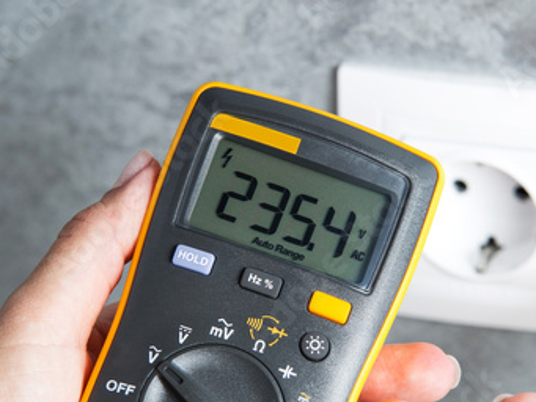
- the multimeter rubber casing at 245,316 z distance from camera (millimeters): 306
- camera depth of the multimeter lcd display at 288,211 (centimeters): 31.1
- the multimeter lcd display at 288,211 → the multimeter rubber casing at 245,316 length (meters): 0.030
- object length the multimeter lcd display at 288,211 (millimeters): 49
